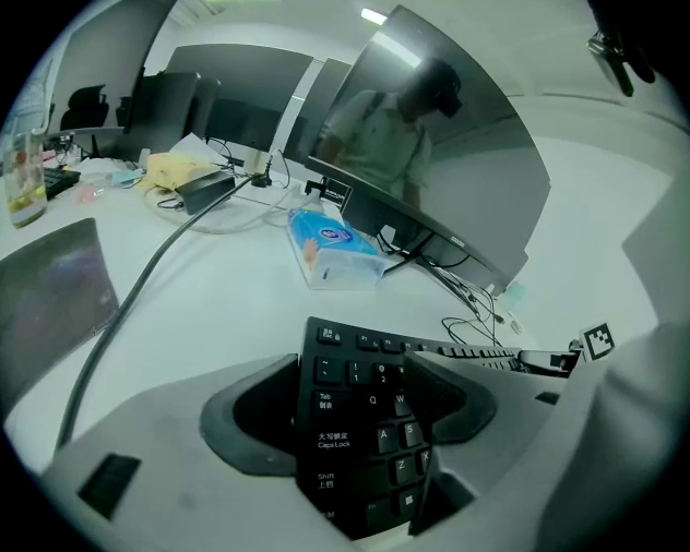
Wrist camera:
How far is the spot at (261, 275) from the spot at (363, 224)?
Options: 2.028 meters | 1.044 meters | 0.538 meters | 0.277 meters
0.277 meters

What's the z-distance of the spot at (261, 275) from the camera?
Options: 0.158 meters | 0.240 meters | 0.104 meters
0.158 meters

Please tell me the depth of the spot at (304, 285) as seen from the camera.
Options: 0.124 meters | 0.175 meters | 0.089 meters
0.175 meters

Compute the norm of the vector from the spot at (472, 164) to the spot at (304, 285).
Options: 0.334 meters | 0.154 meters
0.334 meters

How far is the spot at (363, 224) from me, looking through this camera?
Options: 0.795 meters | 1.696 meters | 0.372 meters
0.372 meters

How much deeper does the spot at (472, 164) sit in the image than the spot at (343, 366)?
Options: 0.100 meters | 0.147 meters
0.100 meters

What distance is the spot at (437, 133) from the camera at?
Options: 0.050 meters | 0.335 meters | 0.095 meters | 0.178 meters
0.178 meters

